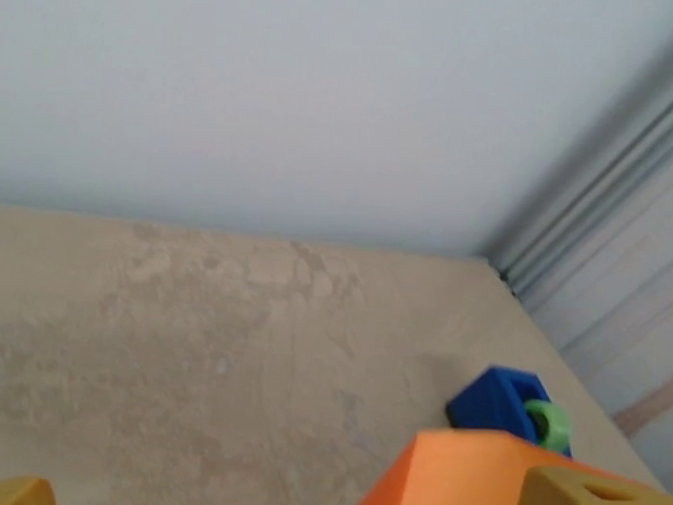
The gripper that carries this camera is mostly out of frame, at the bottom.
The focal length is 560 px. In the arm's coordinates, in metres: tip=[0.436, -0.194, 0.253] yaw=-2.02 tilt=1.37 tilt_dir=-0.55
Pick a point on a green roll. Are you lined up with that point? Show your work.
Green roll: pixel (551, 418)
Where the gripper would land if lowered straight down: below the image
Gap right in the image: about 0.316 m
Gap up in the image: about 0.232 m
Image right, in the arm's axes = (cos(yaw), sin(yaw)) = (cos(-2.02), sin(-2.02)) = (-0.434, -0.901)
Image up, in the arm's axes = (-sin(yaw), cos(yaw)) = (0.901, -0.434)
Move = gap right * image right + gap up * image up = 0.316 * (-0.434, -0.901) + 0.232 * (0.901, -0.434) = (0.072, -0.385) m
Goal = tip + move = (0.436, -0.194) + (0.072, -0.385) = (0.508, -0.579) m
Length of the move = sqrt(0.072^2 + (-0.385)^2) = 0.392 m
Lined up (within 0.02 m)? 0.392 >= 0.02, so no
